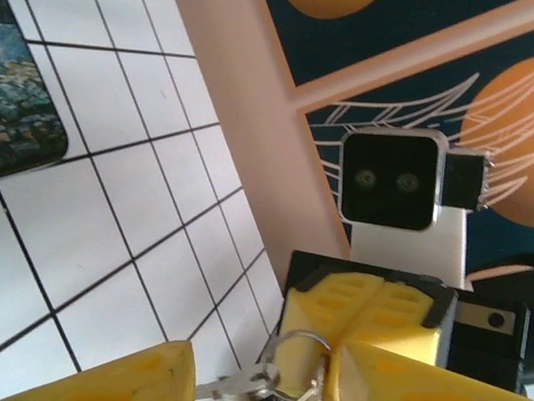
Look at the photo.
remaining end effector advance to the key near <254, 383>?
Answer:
That'd be 2.3 cm.
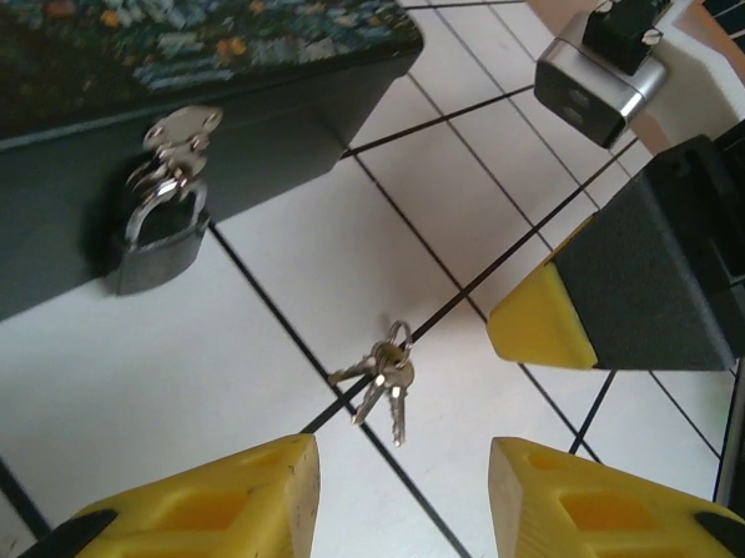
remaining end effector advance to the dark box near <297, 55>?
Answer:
That'd be 9.9 cm.
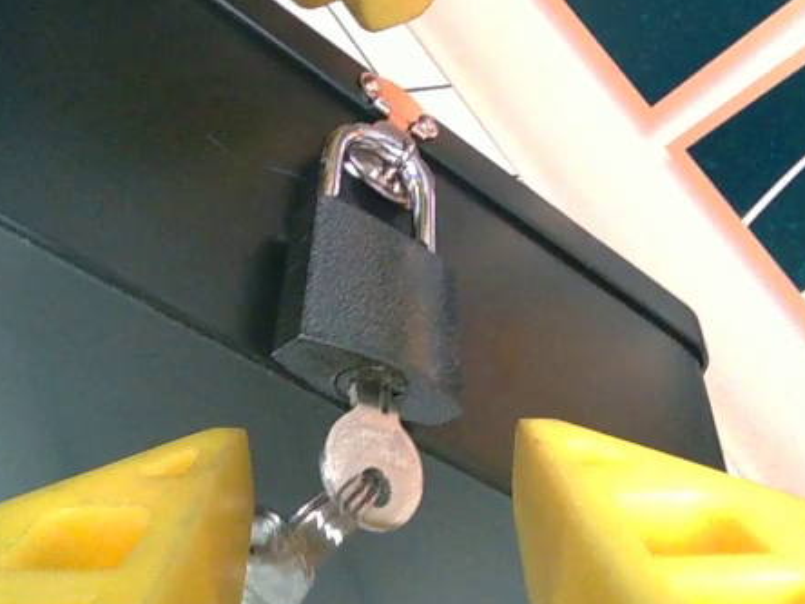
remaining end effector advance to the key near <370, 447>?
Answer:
That'd be 0.9 cm.
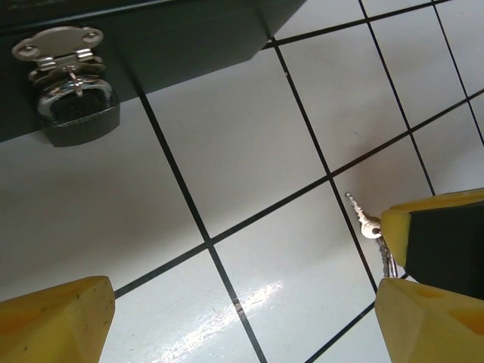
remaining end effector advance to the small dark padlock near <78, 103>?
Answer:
That'd be 5.0 cm.
